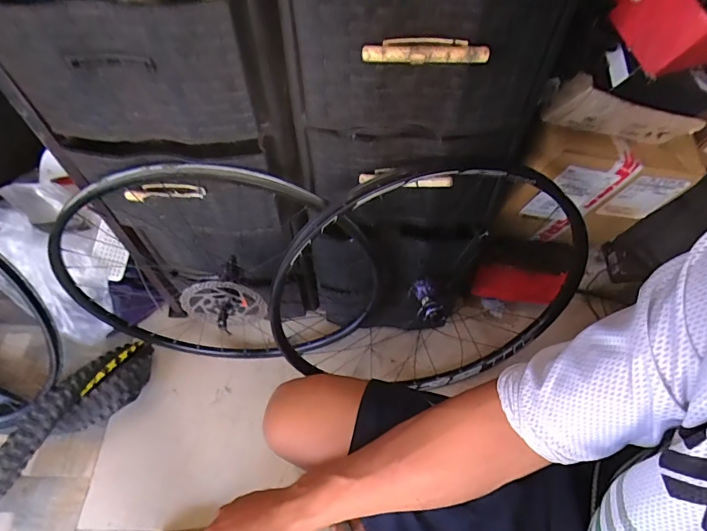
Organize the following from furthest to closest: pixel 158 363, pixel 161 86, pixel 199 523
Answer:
pixel 158 363 > pixel 199 523 > pixel 161 86

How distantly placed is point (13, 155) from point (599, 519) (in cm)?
114.1

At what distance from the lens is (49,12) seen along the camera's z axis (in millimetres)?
467

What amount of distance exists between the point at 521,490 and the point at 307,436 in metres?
0.220

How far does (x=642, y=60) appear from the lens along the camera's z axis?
57.8 centimetres

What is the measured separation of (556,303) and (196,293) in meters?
0.713

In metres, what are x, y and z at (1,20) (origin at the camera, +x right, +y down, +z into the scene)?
(-0.377, -0.262, 0.471)

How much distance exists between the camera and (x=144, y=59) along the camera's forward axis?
0.505 metres

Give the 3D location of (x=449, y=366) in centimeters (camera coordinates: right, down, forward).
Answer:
(23.9, 25.1, 109.7)

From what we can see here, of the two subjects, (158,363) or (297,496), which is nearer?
(297,496)

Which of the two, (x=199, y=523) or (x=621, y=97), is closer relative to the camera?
(x=621, y=97)

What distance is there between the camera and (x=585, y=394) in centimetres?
31.5

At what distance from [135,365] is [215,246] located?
1.226 feet

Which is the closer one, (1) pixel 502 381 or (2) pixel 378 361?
(1) pixel 502 381

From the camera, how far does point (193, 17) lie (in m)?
0.463

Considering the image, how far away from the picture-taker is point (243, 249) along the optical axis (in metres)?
0.868

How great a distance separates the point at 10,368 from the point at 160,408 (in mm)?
427

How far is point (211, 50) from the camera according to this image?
1.619ft

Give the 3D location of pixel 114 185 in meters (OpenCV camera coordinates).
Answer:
(-0.338, -0.114, 0.624)

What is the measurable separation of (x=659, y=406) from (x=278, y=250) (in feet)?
2.272

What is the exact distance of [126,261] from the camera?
94.3 centimetres

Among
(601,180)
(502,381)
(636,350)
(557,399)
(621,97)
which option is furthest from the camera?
(601,180)

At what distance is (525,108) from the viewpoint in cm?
58.0
